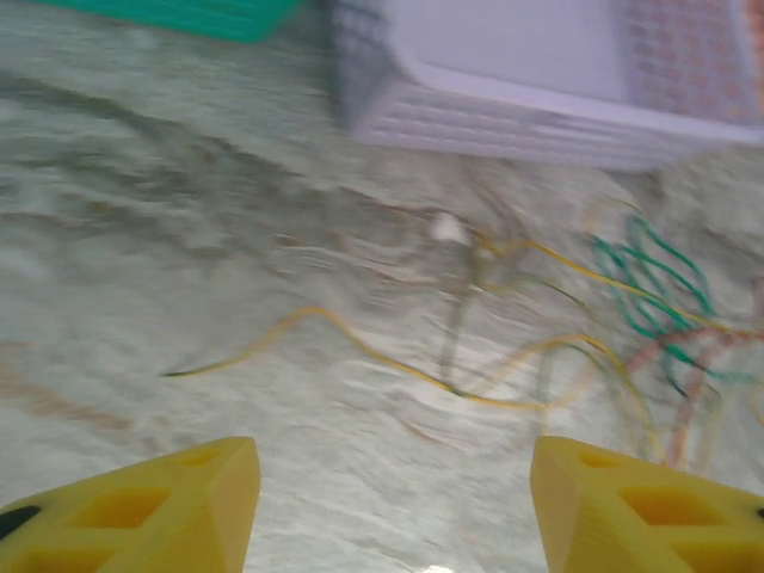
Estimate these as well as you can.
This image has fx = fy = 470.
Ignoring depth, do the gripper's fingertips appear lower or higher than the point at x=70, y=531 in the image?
higher
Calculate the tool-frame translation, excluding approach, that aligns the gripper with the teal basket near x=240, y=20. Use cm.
6.9 cm left, then 9.0 cm up
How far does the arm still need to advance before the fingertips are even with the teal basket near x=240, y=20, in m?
0.169 m
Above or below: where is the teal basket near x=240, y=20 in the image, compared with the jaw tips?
above
